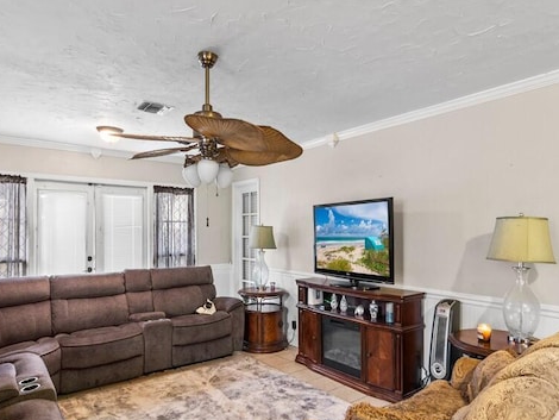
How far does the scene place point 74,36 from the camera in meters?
2.17

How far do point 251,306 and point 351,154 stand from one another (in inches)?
87.1

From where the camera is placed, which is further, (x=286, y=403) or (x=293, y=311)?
(x=293, y=311)

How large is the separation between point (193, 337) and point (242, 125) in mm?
2859

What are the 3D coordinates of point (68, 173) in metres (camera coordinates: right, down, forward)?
(-2.75, -0.47, 4.80)

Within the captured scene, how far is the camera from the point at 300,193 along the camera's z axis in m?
4.90

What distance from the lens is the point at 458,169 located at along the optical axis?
131 inches

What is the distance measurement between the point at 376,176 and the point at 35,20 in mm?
3119

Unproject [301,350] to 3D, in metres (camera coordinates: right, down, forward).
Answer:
(0.24, 1.59, 4.15)

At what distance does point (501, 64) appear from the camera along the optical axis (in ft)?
8.65

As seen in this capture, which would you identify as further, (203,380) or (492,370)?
(203,380)

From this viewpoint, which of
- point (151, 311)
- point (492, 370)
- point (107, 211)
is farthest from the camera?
point (107, 211)

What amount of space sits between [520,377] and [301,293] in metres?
3.25

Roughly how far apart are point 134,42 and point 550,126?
291 cm

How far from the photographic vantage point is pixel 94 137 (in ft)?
14.7

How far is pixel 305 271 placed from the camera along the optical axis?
188 inches

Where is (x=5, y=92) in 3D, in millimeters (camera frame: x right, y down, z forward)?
(-2237, -956, 3018)

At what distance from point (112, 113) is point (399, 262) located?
315 cm

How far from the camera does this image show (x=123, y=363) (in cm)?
354

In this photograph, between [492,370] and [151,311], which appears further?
[151,311]

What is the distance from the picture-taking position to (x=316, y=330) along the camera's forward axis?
398cm

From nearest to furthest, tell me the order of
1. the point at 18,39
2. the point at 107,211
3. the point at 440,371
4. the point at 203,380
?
the point at 18,39, the point at 440,371, the point at 203,380, the point at 107,211

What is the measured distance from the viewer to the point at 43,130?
163 inches
